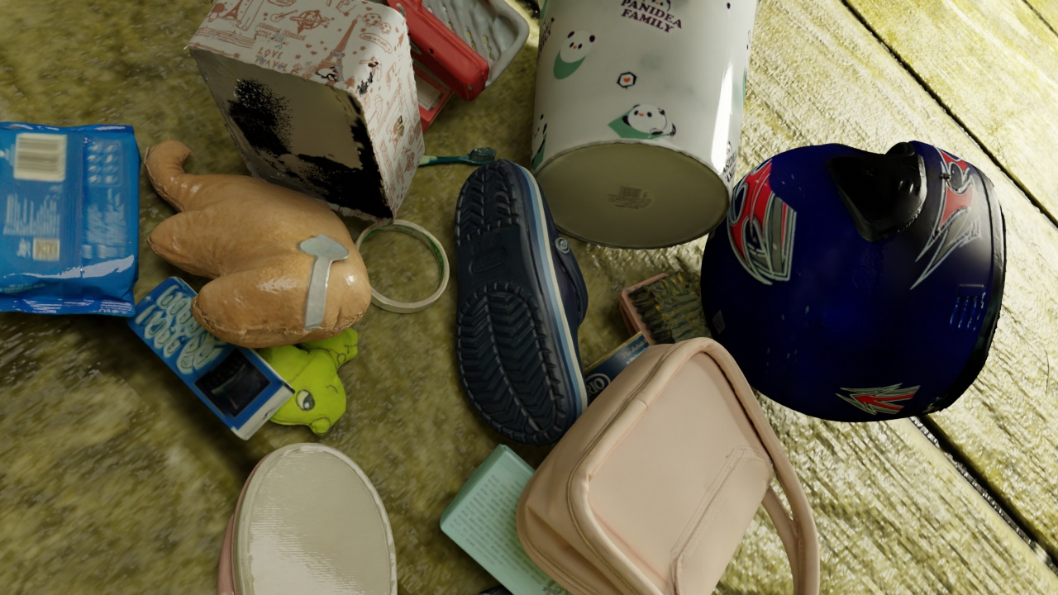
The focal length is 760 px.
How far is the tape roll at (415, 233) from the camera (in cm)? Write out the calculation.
Endpoints: (357, 249), (445, 250)
Real span ~ 7.6 cm
Apparent span = sqrt((445 - 357)**2 + (250 - 249)**2) = 88 px
Depth = focal length * real span / apparent span = 760 * 7.6 / 88 = 65.6 cm
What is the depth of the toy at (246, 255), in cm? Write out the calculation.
Endpoints: (147, 152), (363, 316)
Real span ~ 20.4 cm
Apparent span = sqrt((363 - 147)**2 + (316 - 152)**2) = 271 px
Depth = focal length * real span / apparent span = 760 * 20.4 / 271 = 57.2 cm
